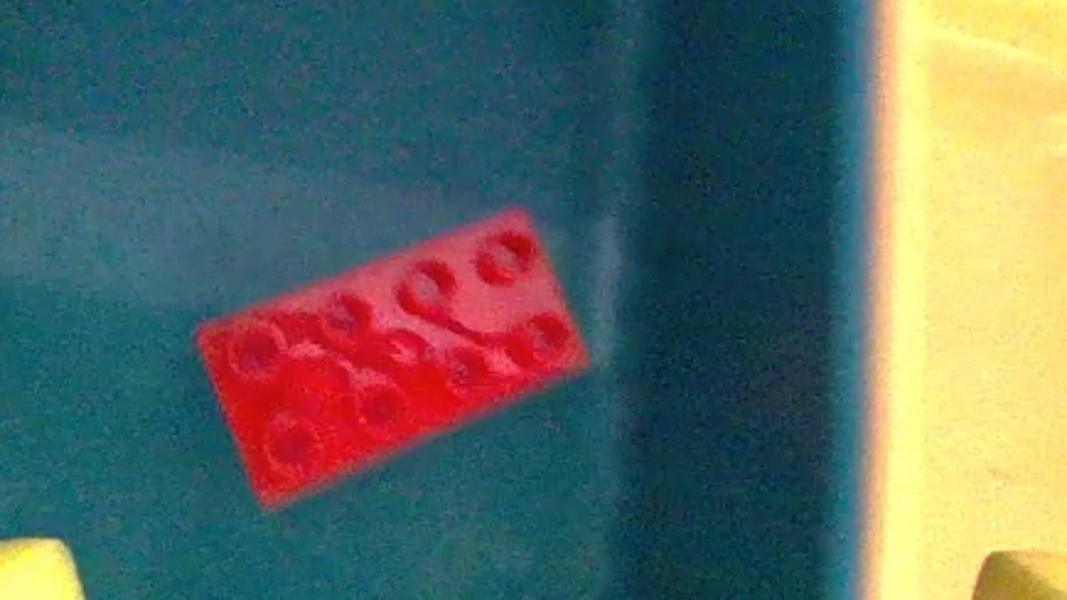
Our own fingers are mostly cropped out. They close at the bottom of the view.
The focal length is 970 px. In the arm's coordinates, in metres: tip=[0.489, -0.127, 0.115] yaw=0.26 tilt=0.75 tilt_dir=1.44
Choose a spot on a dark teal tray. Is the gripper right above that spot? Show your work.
Dark teal tray: pixel (733, 138)
Where the gripper would land: (351, 535)
Offset right in the image ≈ 0.061 m
Offset up in the image ≈ 0.073 m
Image right, in the arm's axes = (cos(yaw), sin(yaw)) = (cos(0.26), sin(0.26)) = (0.966, 0.257)
Image up, in the arm's axes = (-sin(yaw), cos(yaw)) = (-0.257, 0.966)
Move = offset right * image right + offset up * image up = 0.061 * (0.966, 0.257) + 0.073 * (-0.257, 0.966) = (0.040, 0.086) m
Goal = tip + move = (0.489, -0.127) + (0.040, 0.086) = (0.529, -0.041) m
Length of the move = sqrt(0.040^2 + 0.086^2) = 0.095 m
Lined up (within 0.02 m)? 0.095 >= 0.02, so no
